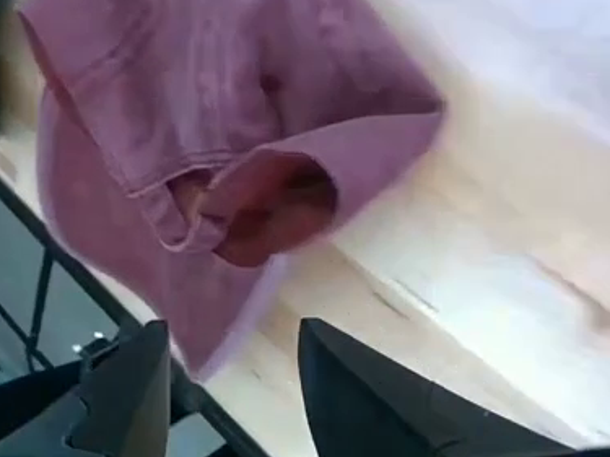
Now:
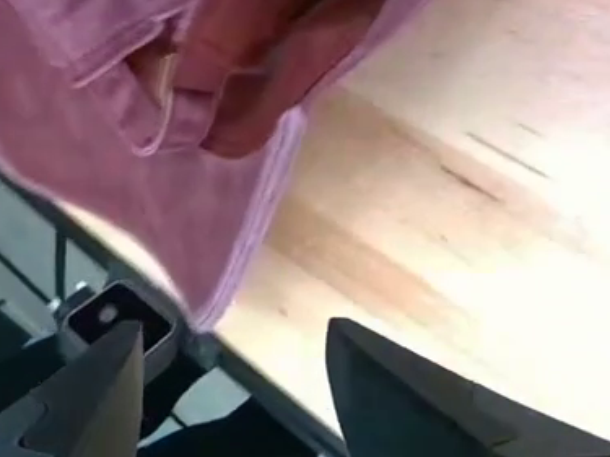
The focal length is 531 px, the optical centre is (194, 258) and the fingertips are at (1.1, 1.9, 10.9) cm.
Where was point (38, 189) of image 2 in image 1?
[79, 258]
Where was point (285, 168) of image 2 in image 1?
[274, 286]
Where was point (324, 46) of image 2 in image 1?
[304, 218]
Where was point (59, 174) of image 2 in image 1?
[99, 251]
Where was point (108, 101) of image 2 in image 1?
[149, 208]
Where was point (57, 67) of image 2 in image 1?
[117, 181]
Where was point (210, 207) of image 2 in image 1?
[215, 294]
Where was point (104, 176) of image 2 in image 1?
[135, 257]
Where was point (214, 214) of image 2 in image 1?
[218, 300]
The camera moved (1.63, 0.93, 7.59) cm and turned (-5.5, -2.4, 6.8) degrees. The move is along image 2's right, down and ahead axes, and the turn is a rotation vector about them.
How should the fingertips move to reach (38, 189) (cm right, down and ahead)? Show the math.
Same point in image 1: (79, 258)
Lens distortion: small
Without the rotation = (79, 258) rotated by (5.5, 2.4, -6.8) degrees = (99, 219)
Disparity in x = 99 - 38 = 61 px
Pixels from centre = 99 - 194 = -95 px
Depth = (focal length * move right - pixels from centre * move ahead) / disparity = (531 * 1.63 - (-95) * 7.59) / 61 = (865.53 - (-721.05)) / 61 = 1586.58 / 61 = 26.0 cm
Right of the camera = (x - centre x) * depth / focal length = (38 - 194) * 26.0 / 531 = -7.6 cm
Down from the camera = (y - centre y) * depth / focal length = (189 - 258) * 26.0 / 531 = -3.4 cm
From the fingertips = (right, down, depth) - fingertips = (-7.6, -3.4, 26.0) - (1.1, 1.9, 10.9) = (-8.7, -5.3, 15.1) cm
Would closing now pinch that exact spot? no
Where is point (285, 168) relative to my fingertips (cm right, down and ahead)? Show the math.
Same point in image 1: (274, 286)
Lens distortion: small
Without the rotation = (274, 286) rotated by (5.5, 2.4, -6.8) degrees = (297, 224)
Disparity in y = 224 - 168 = 56 px
Pixels from centre = 224 - 258 = -34 px
Depth = (focal length * move down - pixels from centre * move ahead) / disparity = (531 * 0.93 - (-34) * 7.59) / 56 = (493.83 - (-258.06)) / 56 = 751.89 / 56 = 13.4 cm
Right of the camera = (x - centre x) * depth / focal length = (285 - 194) * 13.4 / 531 = 2.3 cm
Down from the camera = (y - centre y) * depth / focal length = (168 - 258) * 13.4 / 531 = -2.3 cm
From the fingertips = (right, down, depth) - fingertips = (2.3, -2.3, 13.4) - (1.1, 1.9, 10.9) = (1.2, -4.2, 2.5) cm
Would closing now pinch that exact spot? no
